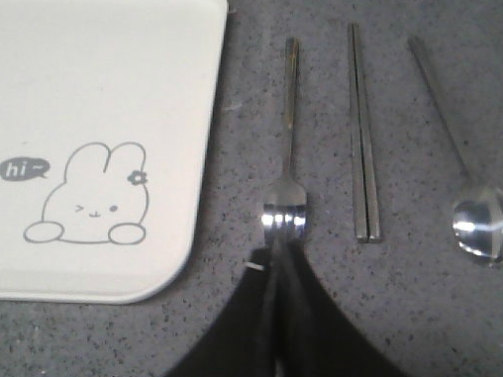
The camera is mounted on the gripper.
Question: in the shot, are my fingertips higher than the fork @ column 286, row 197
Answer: no

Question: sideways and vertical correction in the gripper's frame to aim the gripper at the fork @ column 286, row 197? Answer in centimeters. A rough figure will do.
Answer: right 1 centimeter, down 5 centimeters

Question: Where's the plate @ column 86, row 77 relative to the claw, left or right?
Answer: left

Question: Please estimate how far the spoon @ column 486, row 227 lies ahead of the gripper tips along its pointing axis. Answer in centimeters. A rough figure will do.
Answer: 14 centimeters

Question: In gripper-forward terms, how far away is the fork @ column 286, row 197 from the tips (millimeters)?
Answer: 159 millimeters

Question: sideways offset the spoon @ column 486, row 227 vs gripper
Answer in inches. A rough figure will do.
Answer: right 5 inches

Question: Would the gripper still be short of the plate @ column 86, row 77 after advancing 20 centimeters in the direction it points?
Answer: yes

